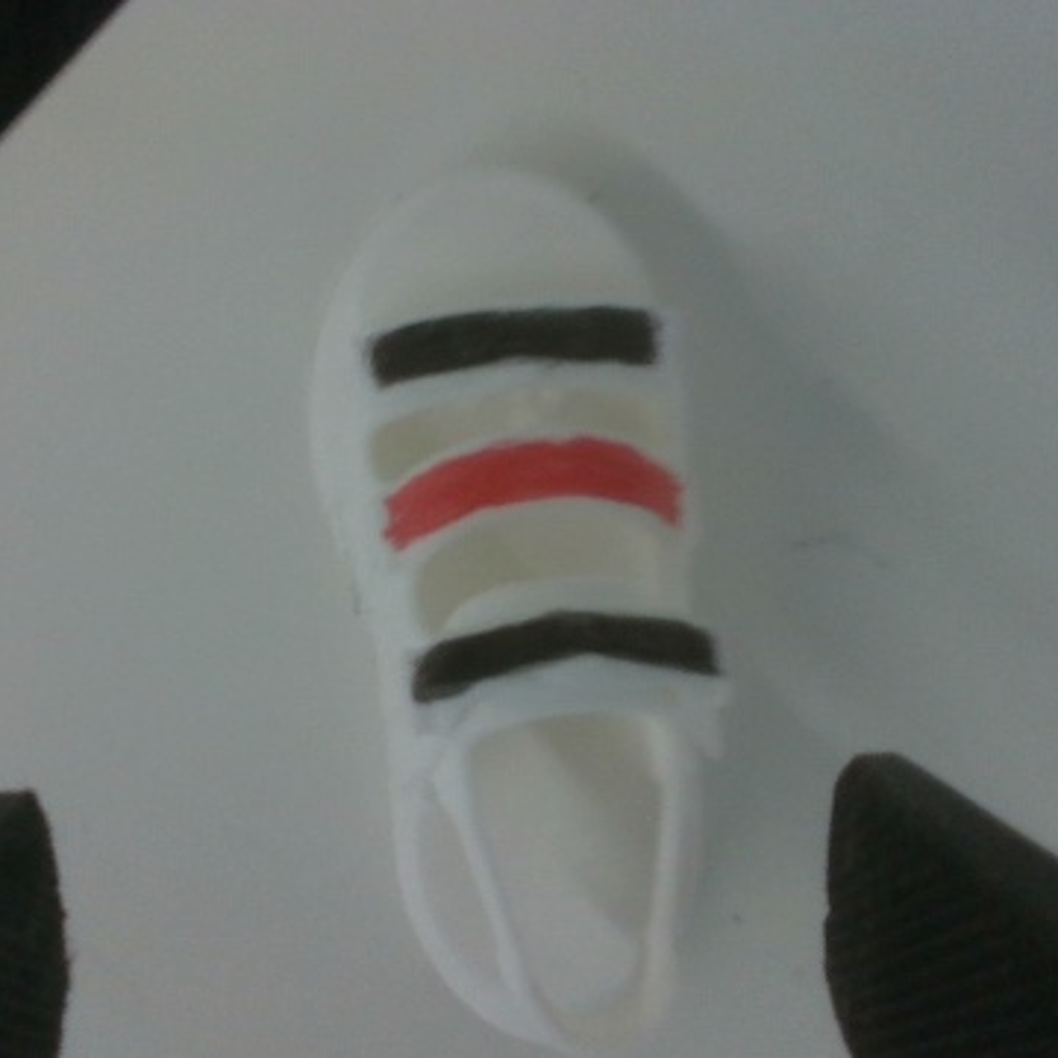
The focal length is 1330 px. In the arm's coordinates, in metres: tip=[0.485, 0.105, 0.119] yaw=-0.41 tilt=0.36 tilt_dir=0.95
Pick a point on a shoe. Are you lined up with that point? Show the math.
Shoe: at (521, 615)
Spot straight below the gripper: (412, 720)
Error right in the picture ~ 0.015 m
Error up in the picture ~ 0.015 m
Picture right, in the arm's axes = (cos(yaw), sin(yaw)) = (cos(-0.41), sin(-0.41)) = (0.917, -0.399)
Picture up, in the arm's axes = (-sin(yaw), cos(yaw)) = (0.399, 0.917)
Move = error right * picture right + error up * picture up = 0.015 * (0.917, -0.399) + 0.015 * (0.399, 0.917) = (0.020, 0.008) m
Target = tip + move = (0.485, 0.105) + (0.020, 0.008) = (0.505, 0.113) m
Length of the move = sqrt(0.020**2 + 0.008**2) = 0.022 m
Lined up (within 0.02 m)? 0.022 >= 0.02, so no
